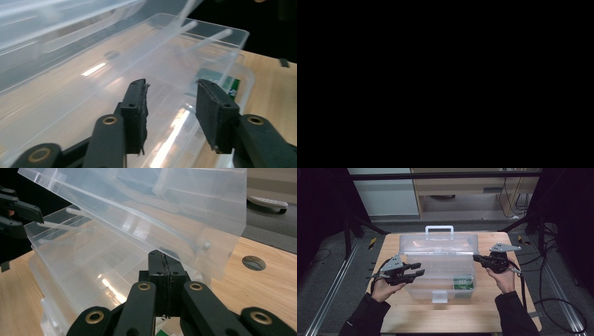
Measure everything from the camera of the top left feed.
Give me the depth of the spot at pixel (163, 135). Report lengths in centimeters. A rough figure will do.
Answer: 31 cm.
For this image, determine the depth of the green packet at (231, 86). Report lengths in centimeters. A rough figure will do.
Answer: 30 cm.
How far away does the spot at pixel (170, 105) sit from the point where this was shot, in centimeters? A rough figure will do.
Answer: 36 cm.
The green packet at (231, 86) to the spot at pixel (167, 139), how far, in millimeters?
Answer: 148 mm.
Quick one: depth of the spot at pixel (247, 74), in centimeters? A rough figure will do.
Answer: 29 cm.
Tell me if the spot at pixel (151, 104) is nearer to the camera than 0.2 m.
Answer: No.
